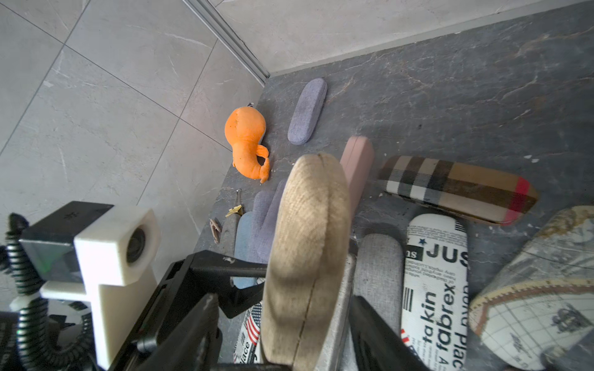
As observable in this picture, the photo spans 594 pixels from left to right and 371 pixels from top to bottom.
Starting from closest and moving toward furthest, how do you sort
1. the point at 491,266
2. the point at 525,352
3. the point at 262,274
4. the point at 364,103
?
the point at 262,274 → the point at 525,352 → the point at 491,266 → the point at 364,103

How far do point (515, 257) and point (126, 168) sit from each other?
74.2cm

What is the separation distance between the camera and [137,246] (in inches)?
4.59

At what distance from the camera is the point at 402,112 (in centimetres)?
36.5

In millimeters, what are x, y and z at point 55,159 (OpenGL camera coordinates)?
(-509, 54, -458)

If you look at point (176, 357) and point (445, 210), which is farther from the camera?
point (445, 210)

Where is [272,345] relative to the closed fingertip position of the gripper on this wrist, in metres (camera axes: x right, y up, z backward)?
(-0.008, -0.025, -0.011)

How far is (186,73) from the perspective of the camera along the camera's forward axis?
60.6 centimetres

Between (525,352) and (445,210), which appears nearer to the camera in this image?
(525,352)

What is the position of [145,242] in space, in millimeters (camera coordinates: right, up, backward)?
(-82, -31, -122)

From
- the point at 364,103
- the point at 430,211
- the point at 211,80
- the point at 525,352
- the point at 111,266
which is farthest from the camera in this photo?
the point at 211,80

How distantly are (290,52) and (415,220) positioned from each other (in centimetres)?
56.2

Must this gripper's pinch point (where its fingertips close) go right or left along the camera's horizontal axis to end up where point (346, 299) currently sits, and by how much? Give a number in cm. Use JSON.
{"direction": "right", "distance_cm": 8.4}

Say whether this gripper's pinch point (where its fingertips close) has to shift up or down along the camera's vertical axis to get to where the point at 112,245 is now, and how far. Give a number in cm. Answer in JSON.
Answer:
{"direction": "up", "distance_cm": 2.4}

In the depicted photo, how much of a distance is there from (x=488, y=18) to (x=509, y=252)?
339 millimetres

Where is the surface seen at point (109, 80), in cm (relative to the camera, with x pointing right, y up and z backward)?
(-42.0, 23.5, -49.6)

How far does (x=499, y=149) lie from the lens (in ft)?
0.87

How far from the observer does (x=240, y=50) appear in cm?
68.2

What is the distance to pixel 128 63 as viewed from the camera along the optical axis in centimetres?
51.5

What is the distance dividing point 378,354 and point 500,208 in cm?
25.6

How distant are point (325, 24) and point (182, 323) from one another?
59.1 centimetres

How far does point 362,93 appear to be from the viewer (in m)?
0.44

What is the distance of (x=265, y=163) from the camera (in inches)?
21.12

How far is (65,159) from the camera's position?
0.47m

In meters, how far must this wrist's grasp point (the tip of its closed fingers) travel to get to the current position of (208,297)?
0.04

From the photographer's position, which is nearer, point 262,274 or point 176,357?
point 176,357

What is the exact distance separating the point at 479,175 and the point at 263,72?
695mm
